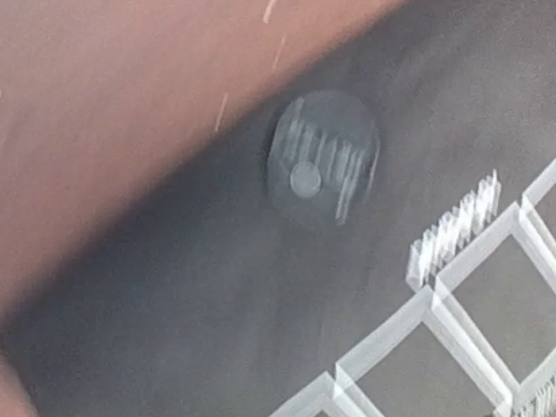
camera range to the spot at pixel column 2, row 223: 0.256 m
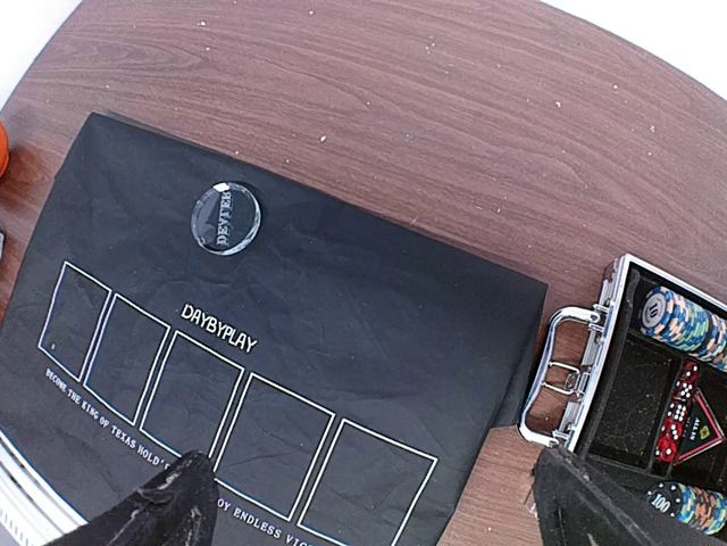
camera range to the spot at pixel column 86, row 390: 0.278 m
